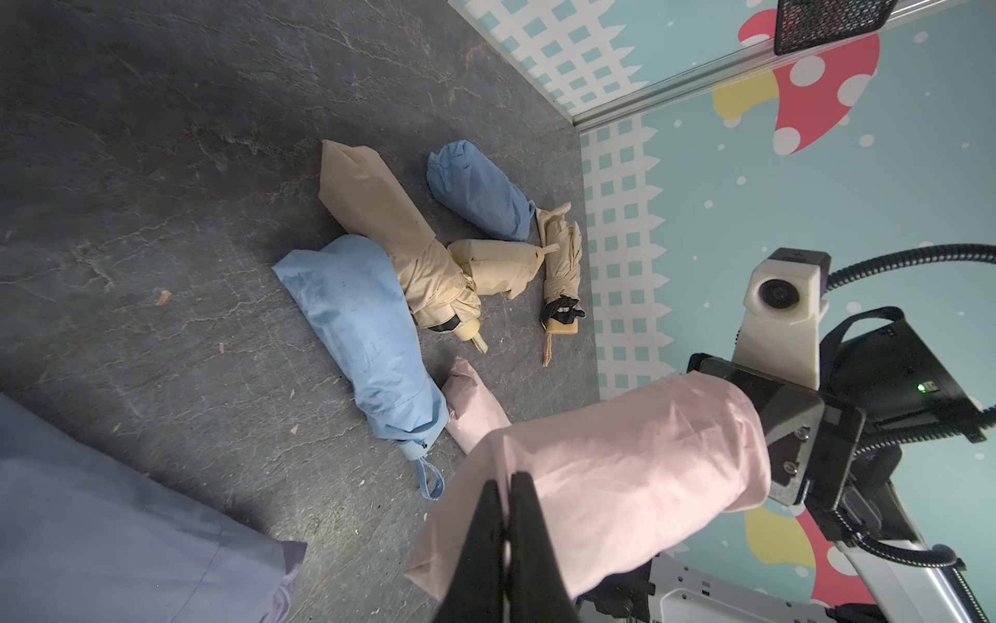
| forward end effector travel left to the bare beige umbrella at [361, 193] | 20 centimeters. |
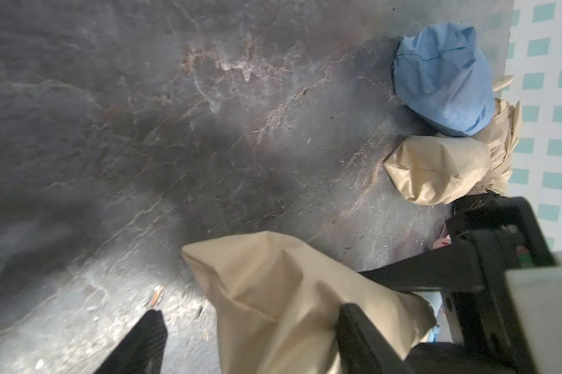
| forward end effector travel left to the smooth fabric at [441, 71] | 16 centimeters. |
